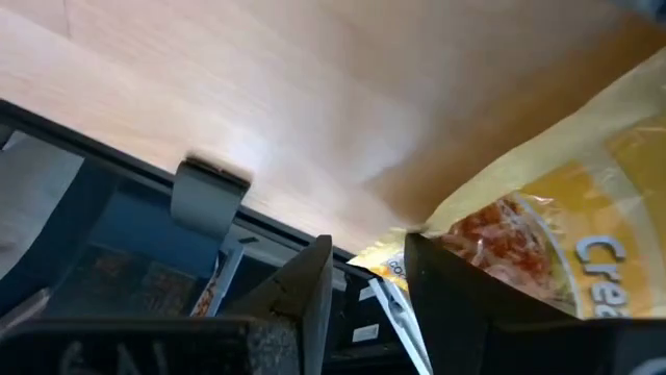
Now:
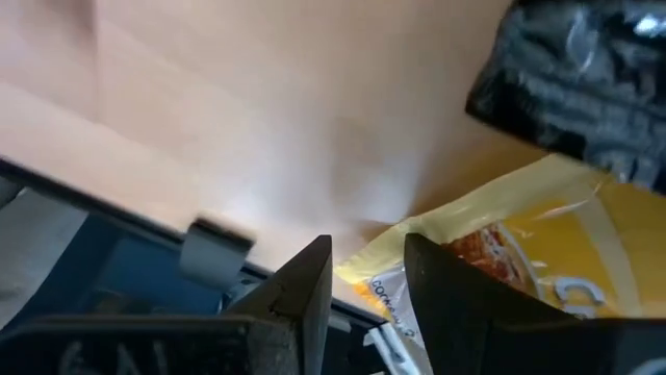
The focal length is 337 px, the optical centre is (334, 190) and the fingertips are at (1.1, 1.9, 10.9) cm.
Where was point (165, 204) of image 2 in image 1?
[154, 141]
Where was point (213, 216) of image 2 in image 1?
[206, 153]
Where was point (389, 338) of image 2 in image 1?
[389, 288]
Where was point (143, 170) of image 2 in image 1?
[127, 99]
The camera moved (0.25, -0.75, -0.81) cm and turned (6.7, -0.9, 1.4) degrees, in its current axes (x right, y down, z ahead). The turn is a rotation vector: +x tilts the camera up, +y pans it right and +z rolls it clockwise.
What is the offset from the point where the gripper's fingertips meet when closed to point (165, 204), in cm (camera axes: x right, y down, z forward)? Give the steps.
Match in image 1: (154, 141)
Lens distortion: small
Without the rotation = (154, 141) rotated by (-6.7, 0.9, -1.4) degrees = (162, 185)
Disparity in y = 185 − 204 = -19 px
Pixels from centre = 185 − 190 = -5 px
Depth = (focal length × move down − pixels from centre × move ahead) / disparity = (337 × (-0.75) − (-5) × (-0.81)) / (-19) = (-252.75 − 4.05) / (-19) = -256.8 / (-19) = 13.5 cm
Right of the camera = (x − centre x) × depth / focal length = (165 − 334) × 13.5 / 337 = -6.8 cm
Down from the camera = (y − centre y) × depth / focal length = (204 − 190) × 13.5 / 337 = 0.6 cm
Offset = (right, down, depth) − fingertips = (-6.8, 0.6, 13.5) − (1.1, 1.9, 10.9) = (-7.9, -1.3, 2.6) cm
Between the fingers? no
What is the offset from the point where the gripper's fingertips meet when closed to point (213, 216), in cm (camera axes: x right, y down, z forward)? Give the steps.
Match in image 1: (206, 153)
Lens distortion: small
Without the rotation = (206, 153) rotated by (-6.7, 0.9, -1.4) degrees = (212, 196)
Disparity in y = 196 − 216 = -20 px
Pixels from centre = 196 − 190 = 6 px
Depth = (focal length × move down − pixels from centre × move ahead) / disparity = (337 × (-0.75) − 6 × (-0.81)) / (-20) = (-252.75 − (-4.86)) / (-20) = -247.89 / (-20) = 12.4 cm
Right of the camera = (x − centre x) × depth / focal length = (213 − 334) × 12.4 / 337 = -4.5 cm
Down from the camera = (y − centre y) × depth / focal length = (216 − 190) × 12.4 / 337 = 1.0 cm
Offset = (right, down, depth) − fingertips = (-4.5, 1.0, 12.4) − (1.1, 1.9, 10.9) = (-5.6, -0.9, 1.5) cm
Between the fingers? no
